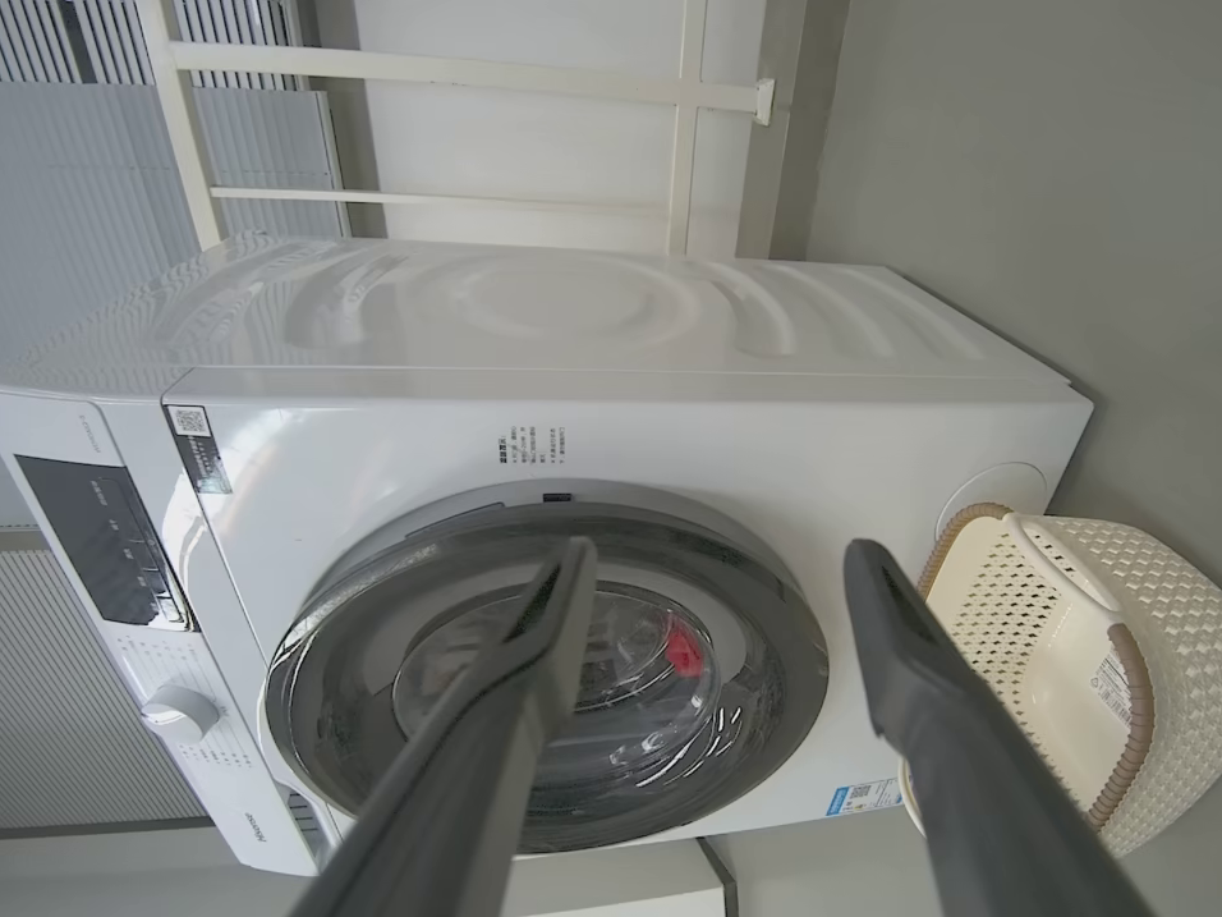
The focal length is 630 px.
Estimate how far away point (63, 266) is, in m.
1.296
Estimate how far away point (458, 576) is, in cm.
46.6
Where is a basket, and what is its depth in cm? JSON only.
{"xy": [1145, 675], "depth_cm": 36.1}
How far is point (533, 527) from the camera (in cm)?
44.2
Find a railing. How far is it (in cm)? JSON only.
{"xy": [685, 94], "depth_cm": 117.1}
